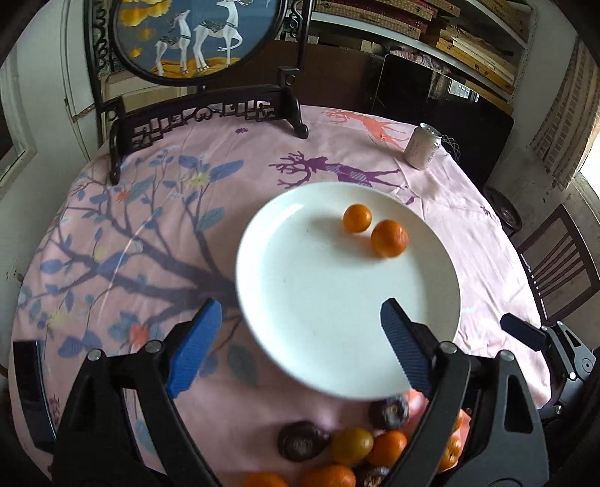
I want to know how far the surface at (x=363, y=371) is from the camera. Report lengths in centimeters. Approximately 18.2 centimeters.
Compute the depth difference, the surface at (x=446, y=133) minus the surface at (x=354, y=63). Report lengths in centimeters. Approximately 15.8 centimeters.
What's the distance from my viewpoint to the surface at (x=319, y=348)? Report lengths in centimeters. Approximately 19.3 centimeters.
